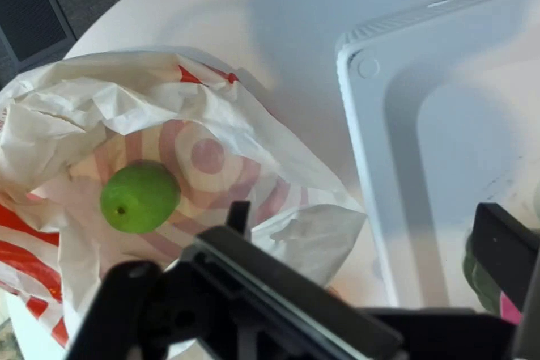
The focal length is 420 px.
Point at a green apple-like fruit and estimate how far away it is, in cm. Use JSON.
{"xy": [140, 191], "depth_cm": 46.7}
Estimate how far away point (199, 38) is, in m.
0.45
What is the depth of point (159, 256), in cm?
54.2
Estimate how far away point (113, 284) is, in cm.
9.6
